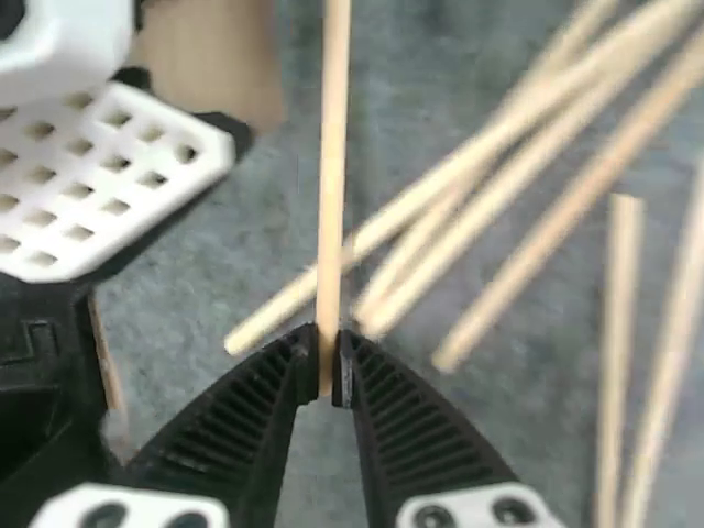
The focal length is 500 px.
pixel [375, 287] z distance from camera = 16 cm.
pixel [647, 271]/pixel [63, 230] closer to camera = Pixel [63, 230].
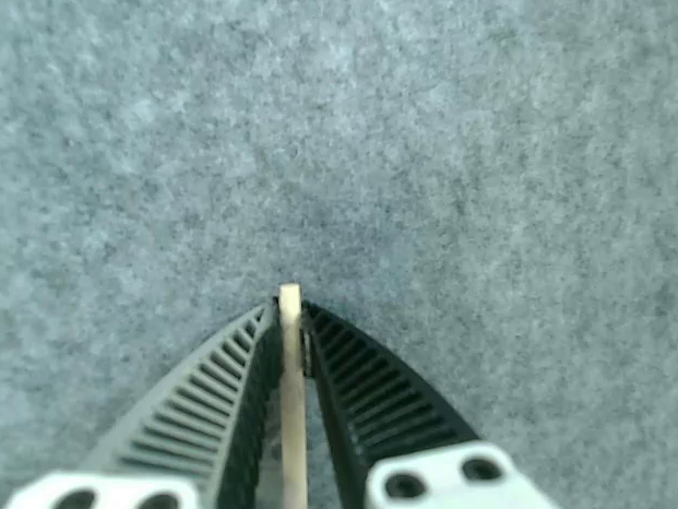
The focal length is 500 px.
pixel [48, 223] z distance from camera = 9 cm.
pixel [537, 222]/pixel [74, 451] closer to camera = Pixel [74, 451].
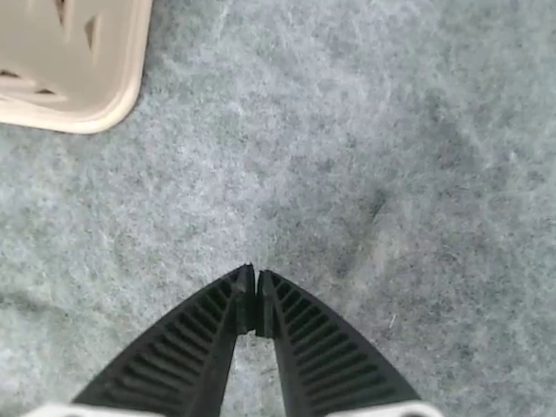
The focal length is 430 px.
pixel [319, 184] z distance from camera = 17 cm.
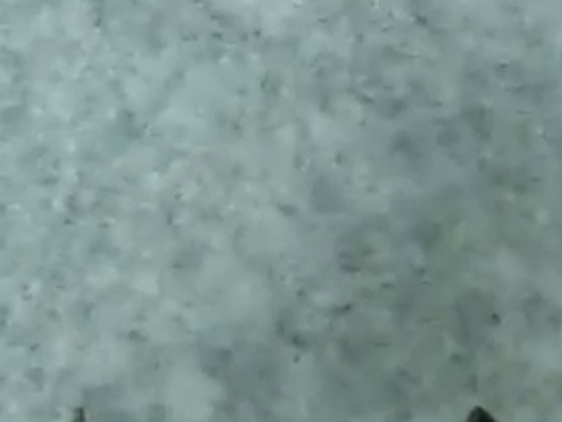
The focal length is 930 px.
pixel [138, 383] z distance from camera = 14 cm.
